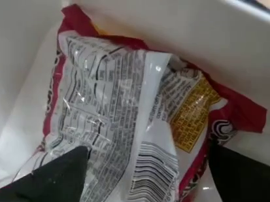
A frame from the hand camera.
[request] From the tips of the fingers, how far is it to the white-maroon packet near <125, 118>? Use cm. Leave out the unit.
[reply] 2.9
